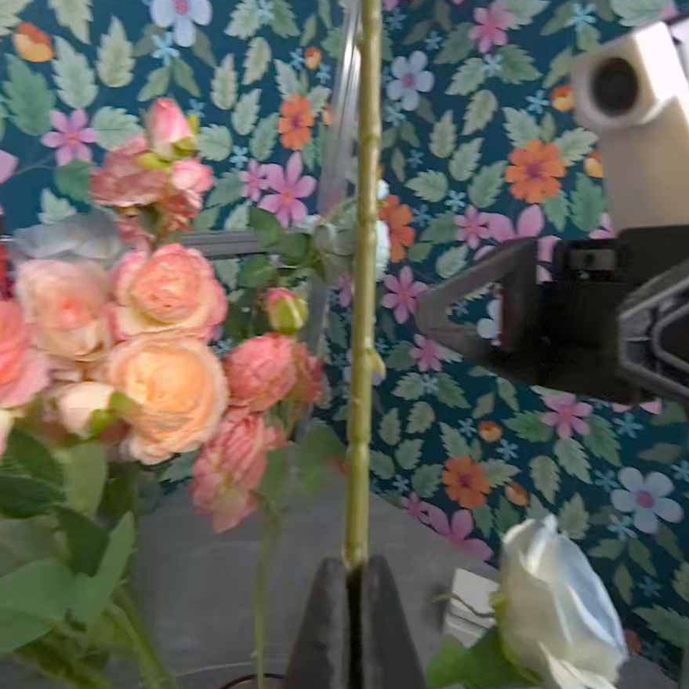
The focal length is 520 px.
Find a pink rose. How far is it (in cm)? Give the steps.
Position in the image: (172, 298)
Opposite edges: (114, 290), (224, 292)
Size in pixels = sqrt((224 - 114)^2 + (292 - 290)^2) = 110 px
True size ≈ 6.9 cm
Distance from the camera = focal length * true size / size in pixels = 520 * 6.9 / 110 = 32.6 cm
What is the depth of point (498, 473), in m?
0.916
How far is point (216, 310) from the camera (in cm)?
36.1
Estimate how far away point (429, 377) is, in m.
0.975
